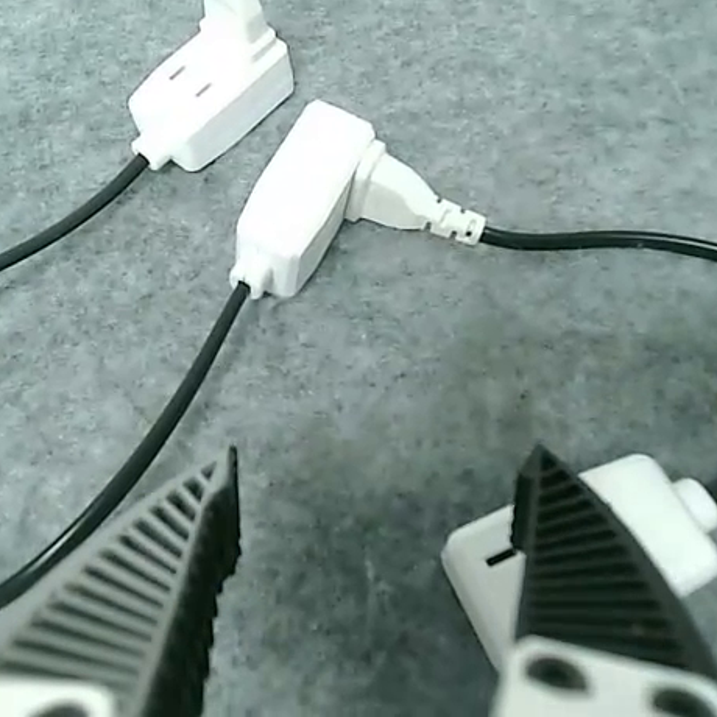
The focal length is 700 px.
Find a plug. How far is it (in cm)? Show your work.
Location: (228, 78)
Endpoints: (169, 161), (263, 12)
Size in pixels = sqrt((263 - 169)^2 + (161 - 12)^2) = 176 px
Real size ≈ 5.3 cm
Depth = focal length * real size / size in pixels = 700 * 5.3 / 176 = 21.1 cm
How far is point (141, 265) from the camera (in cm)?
21.3
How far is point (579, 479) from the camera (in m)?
0.108
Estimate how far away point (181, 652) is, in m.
0.087
